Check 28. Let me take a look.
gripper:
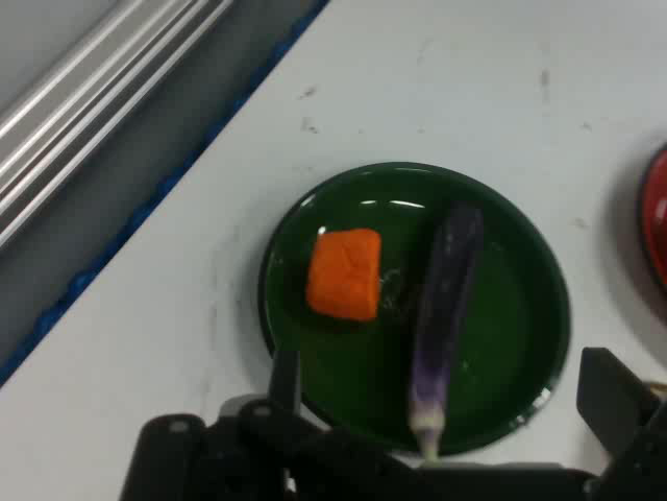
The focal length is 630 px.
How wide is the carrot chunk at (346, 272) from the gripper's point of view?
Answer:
about 50 millimeters
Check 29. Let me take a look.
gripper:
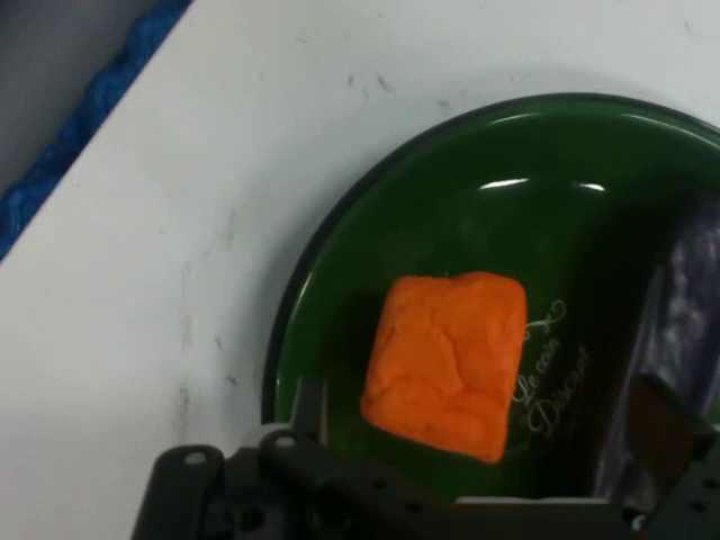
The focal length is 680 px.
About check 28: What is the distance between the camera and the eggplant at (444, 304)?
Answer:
about 439 millimeters
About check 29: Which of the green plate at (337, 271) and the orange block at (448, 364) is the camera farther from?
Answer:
the green plate
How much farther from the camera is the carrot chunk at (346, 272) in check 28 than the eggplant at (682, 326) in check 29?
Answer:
196 millimeters
